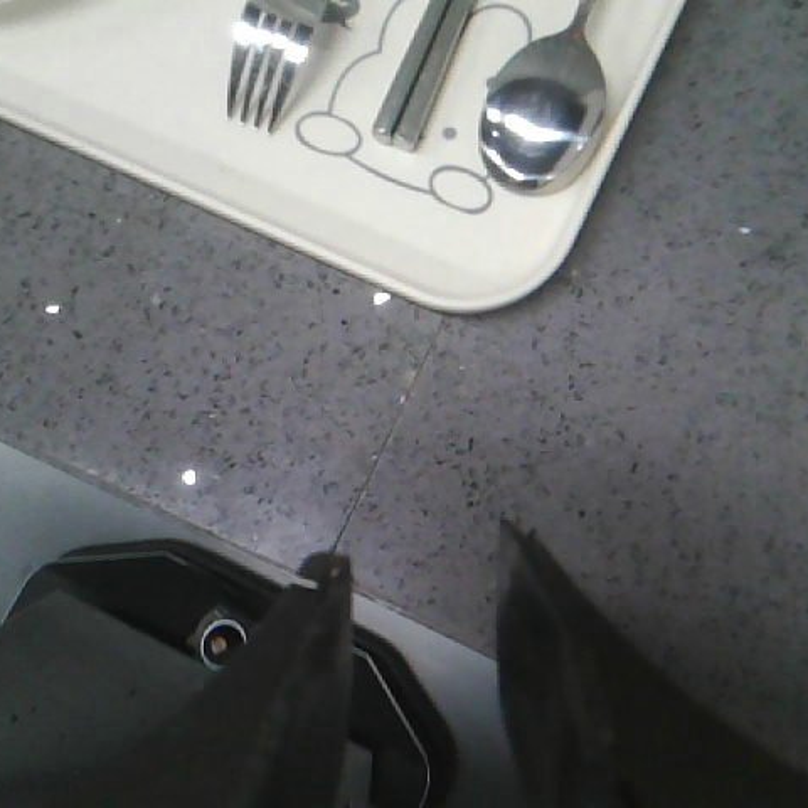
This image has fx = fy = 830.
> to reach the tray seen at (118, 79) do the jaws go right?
No
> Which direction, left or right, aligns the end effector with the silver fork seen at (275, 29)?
Left
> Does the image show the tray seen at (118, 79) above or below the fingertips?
Above
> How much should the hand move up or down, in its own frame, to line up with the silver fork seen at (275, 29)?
84 millimeters up
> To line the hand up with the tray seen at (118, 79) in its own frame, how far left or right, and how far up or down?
102 millimeters left, then 68 millimeters up
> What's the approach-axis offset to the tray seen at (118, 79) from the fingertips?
195 millimeters
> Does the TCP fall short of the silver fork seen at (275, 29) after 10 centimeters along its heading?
Yes
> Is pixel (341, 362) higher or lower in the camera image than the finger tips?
Higher
